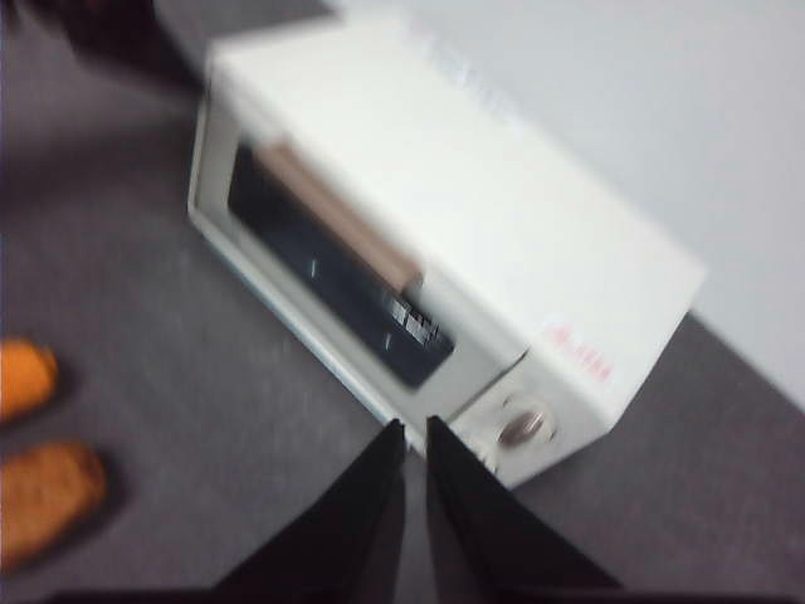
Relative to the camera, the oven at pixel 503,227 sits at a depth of fifteen inches.
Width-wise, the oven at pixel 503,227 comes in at fourteen inches.
